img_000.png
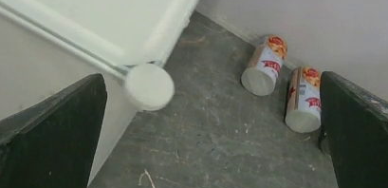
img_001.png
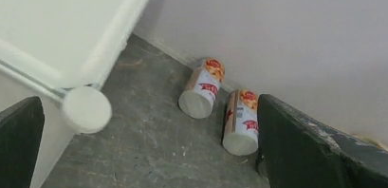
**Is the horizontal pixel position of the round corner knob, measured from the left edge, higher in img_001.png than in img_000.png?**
no

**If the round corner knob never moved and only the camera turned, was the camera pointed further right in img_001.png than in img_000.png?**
yes

